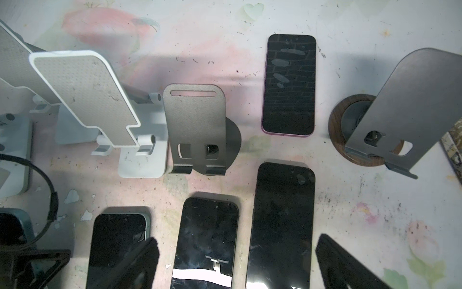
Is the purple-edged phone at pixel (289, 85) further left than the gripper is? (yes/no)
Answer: no
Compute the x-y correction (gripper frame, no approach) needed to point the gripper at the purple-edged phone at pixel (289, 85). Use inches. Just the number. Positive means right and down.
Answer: [3.2, -2.4]
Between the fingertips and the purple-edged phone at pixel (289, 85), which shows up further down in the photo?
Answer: the fingertips
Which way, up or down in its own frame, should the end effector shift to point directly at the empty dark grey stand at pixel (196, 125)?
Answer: up
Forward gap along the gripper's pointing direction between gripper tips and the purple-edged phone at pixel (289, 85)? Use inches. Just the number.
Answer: 7.3
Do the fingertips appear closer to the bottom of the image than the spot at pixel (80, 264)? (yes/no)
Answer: no
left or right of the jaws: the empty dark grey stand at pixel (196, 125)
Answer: left
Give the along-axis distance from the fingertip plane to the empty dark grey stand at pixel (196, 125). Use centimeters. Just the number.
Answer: 9.1
